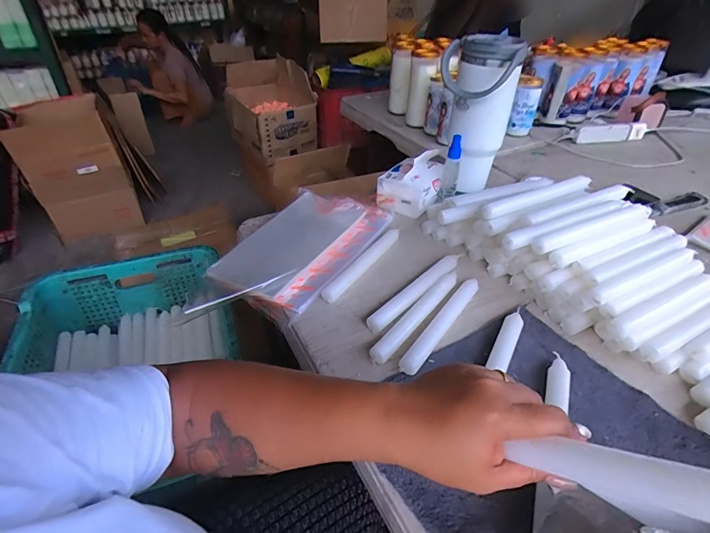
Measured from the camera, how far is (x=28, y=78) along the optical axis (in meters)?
1.81

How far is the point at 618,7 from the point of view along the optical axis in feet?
5.49

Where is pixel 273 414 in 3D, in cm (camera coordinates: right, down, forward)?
(-6.1, 11.0, 29.4)

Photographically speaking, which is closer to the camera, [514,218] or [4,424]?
[4,424]

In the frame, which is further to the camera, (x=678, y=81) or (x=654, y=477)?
(x=678, y=81)

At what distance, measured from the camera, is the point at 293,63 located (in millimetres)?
1951

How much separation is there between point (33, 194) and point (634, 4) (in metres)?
2.75

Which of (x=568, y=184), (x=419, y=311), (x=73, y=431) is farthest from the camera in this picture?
(x=568, y=184)

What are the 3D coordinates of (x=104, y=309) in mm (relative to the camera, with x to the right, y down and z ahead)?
(-560, 97, 881)

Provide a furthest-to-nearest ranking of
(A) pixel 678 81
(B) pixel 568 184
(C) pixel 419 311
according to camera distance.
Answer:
(A) pixel 678 81 > (B) pixel 568 184 > (C) pixel 419 311

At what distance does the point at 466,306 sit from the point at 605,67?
0.98 meters

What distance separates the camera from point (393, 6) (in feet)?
8.12

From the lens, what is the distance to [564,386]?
42.6 cm

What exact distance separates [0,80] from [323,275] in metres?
2.04

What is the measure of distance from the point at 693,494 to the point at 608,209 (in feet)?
1.47

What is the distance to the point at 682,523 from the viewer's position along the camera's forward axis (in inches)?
8.18

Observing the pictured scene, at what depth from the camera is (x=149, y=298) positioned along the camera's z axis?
2.953 feet

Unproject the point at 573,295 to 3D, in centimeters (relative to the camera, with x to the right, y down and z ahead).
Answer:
(26.8, 3.6, 48.4)

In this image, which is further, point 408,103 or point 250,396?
point 408,103

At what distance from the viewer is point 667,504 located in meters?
0.18

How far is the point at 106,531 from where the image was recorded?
20.9 cm

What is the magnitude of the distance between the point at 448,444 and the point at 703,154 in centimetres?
114.3

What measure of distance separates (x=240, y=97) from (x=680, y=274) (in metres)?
2.25
